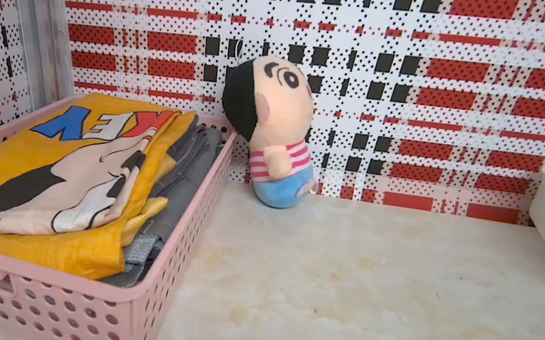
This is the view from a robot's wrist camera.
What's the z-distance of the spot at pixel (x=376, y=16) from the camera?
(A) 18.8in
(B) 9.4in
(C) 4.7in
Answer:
(A) 18.8in
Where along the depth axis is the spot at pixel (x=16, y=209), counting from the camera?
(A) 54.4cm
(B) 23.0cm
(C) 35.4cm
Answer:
(B) 23.0cm
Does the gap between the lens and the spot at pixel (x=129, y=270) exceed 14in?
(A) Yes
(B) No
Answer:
(B) No
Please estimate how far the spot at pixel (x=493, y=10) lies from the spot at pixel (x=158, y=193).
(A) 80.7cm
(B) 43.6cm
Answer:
(B) 43.6cm
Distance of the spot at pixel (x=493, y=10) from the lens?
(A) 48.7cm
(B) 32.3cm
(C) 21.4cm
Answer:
(A) 48.7cm
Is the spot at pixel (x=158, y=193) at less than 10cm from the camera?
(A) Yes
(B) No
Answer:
(B) No
